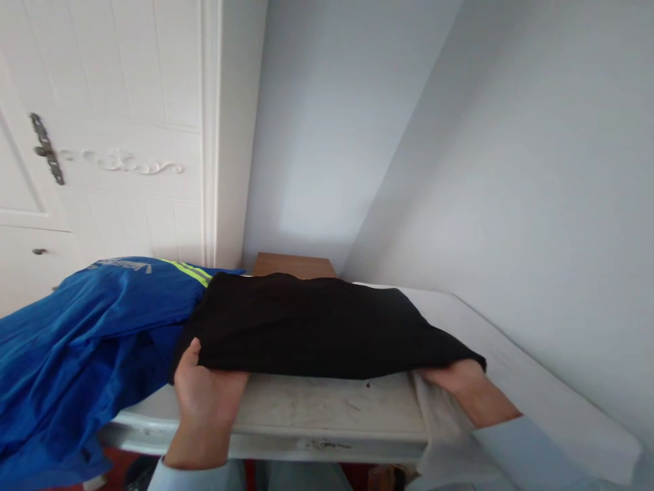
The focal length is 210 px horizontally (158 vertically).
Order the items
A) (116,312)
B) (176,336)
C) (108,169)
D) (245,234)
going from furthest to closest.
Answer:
(245,234), (108,169), (176,336), (116,312)

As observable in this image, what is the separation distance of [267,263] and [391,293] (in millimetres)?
811

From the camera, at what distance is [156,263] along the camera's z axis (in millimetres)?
463

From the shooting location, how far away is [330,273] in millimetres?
1379

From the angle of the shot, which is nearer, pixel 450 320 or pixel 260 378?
pixel 260 378

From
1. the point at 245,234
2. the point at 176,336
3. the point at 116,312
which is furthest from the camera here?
the point at 245,234

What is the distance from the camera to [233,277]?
520mm

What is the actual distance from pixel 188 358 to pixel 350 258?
132.1cm

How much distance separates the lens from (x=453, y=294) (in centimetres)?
74.0

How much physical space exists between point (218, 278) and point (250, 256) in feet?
3.067

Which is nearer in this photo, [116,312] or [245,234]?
[116,312]

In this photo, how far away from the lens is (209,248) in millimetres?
692

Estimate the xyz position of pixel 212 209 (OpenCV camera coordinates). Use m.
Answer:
(-0.362, -0.153, 0.616)

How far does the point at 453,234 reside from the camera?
78.8 centimetres

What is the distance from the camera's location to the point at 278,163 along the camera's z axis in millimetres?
1205

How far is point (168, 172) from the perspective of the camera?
0.534 m

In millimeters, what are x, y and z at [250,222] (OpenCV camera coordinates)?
(-501, -199, 1317)

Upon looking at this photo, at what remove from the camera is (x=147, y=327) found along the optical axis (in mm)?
288

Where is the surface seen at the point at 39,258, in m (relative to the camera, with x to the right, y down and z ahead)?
(-1.051, 0.065, 0.597)

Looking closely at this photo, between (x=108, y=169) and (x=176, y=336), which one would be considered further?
(x=108, y=169)

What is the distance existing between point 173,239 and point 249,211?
689 mm

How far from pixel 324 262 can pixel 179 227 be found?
91.3 cm

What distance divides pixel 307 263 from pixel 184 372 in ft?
3.705
